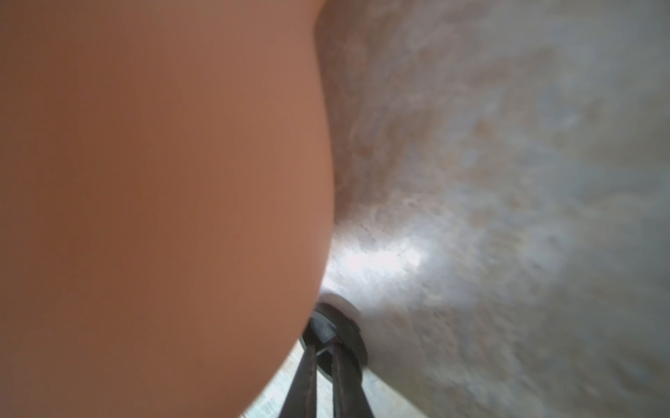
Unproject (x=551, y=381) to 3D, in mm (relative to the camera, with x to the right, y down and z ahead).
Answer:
(48, 31, 49)

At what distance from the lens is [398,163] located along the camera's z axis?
2.24 inches

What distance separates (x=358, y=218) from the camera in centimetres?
7.1

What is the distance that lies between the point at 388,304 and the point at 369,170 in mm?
40

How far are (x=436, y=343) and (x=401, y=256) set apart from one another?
0.084 ft

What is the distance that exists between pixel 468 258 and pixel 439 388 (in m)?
0.04

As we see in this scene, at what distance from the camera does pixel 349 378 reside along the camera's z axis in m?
0.07

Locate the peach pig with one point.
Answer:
(163, 199)

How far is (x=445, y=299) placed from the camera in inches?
2.37

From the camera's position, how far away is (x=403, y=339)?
0.245ft

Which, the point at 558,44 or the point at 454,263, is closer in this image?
the point at 558,44

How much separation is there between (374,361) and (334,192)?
0.203 ft

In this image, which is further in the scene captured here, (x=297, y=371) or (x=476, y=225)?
(x=297, y=371)

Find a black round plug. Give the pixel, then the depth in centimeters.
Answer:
(349, 333), 8.8 centimeters

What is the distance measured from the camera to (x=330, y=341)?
0.09 meters

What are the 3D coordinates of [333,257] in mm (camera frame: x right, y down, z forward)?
(3, 12, 85)

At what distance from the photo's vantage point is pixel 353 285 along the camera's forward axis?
8.3cm

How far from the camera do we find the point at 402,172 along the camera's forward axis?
57 millimetres

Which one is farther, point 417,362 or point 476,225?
point 417,362
